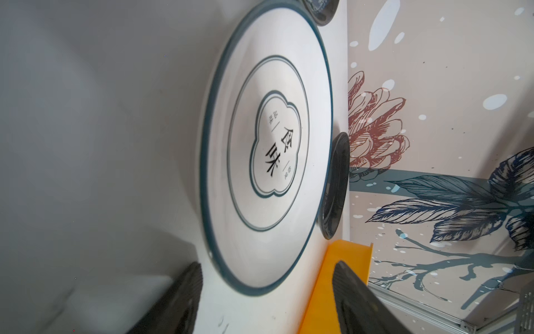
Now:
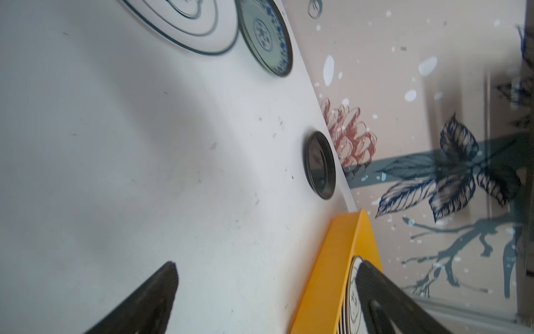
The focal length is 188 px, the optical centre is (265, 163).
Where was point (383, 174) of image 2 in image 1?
[396, 187]
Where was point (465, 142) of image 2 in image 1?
[526, 181]
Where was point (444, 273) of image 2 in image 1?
[414, 278]
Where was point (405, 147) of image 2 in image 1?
[442, 166]
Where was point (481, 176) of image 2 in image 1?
[516, 219]
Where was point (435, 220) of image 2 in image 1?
[432, 240]
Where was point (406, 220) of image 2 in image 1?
[399, 232]
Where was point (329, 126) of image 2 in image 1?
[350, 113]
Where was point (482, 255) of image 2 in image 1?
[462, 277]
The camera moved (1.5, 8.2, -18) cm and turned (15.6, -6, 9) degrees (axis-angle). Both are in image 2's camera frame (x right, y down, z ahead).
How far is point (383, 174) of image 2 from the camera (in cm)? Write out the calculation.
In image 1: (396, 187)
Lens distortion: small
With the camera's turn undone = (396, 187) rotated by (-15.6, 6, -9) degrees = (444, 220)
Disparity in x = 444 - 383 = 61 px
Pixels from centre = 444 - 265 = 179 px
Depth = (focal length * move right - pixels from centre * move ahead) / disparity = (188 * 1.5 - 179 * (-18)) / 61 = (282 - (-3222)) / 61 = 3504 / 61 = 57.4 cm
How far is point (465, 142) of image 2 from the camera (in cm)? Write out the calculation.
In image 1: (526, 181)
Lens distortion: small
With the camera's turn undone = (526, 181) rotated by (-15.6, 6, -9) degrees = (610, 190)
Disparity in x = 610 - 465 = 145 px
Pixels from centre = 610 - 265 = 345 px
Depth = (focal length * move right - pixels from centre * move ahead) / disparity = (188 * 1.5 - 345 * (-18)) / 145 = (282 - (-6210)) / 145 = 6492 / 145 = 44.8 cm
